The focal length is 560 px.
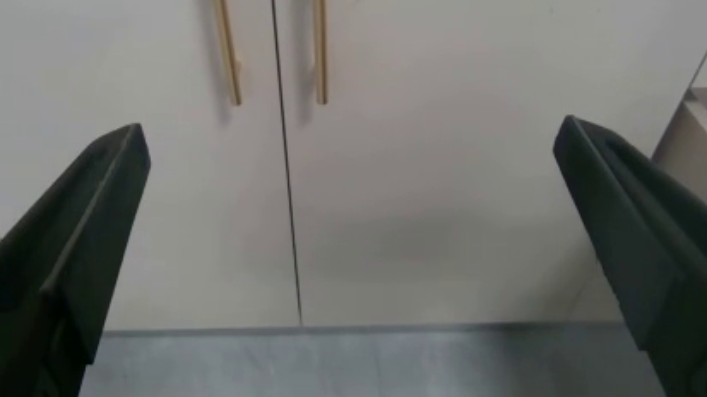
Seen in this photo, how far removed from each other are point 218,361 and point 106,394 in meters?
0.163

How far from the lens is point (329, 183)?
1.868 feet

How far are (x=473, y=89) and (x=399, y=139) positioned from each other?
0.082 meters

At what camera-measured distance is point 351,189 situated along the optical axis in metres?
0.578

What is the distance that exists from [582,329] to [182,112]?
71.4 cm

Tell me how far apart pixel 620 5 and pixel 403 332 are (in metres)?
0.578

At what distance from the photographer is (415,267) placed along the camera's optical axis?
69.2 centimetres

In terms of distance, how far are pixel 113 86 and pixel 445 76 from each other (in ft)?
0.959

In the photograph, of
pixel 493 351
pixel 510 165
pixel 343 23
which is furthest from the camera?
pixel 493 351

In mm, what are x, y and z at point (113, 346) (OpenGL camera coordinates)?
(-367, -226, -838)

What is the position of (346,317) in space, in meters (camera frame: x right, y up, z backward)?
(-0.012, -0.165, -0.794)

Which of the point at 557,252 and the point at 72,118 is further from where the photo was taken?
the point at 557,252

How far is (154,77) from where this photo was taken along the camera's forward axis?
470mm

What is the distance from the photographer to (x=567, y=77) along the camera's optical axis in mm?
498

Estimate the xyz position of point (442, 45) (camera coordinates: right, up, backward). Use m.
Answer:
(0.072, 0.127, -0.459)

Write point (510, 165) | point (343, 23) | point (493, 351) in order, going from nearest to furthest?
1. point (343, 23)
2. point (510, 165)
3. point (493, 351)

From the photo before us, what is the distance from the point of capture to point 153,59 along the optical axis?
0.456m

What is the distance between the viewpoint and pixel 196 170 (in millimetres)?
554

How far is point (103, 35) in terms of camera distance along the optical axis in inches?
17.14

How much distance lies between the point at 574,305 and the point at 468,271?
19.1 centimetres

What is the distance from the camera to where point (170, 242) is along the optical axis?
0.637m

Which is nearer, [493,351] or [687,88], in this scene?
[687,88]
